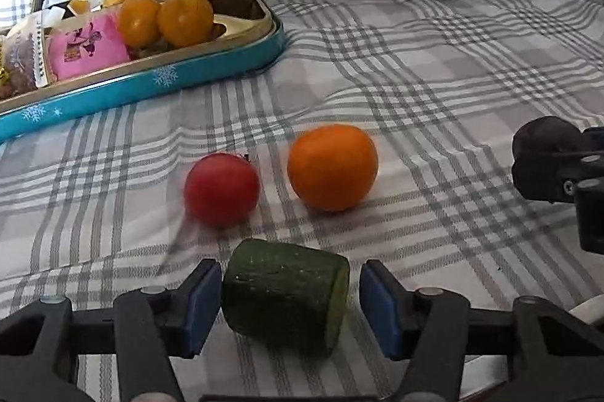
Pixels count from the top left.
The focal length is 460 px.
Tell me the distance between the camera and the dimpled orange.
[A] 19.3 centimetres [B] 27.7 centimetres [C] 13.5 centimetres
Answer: [A]
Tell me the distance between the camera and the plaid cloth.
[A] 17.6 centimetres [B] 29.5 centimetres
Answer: [B]
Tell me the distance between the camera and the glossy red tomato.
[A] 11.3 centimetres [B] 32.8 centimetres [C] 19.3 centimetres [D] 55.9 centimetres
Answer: [C]
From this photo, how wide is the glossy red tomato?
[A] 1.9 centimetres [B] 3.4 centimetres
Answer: [B]
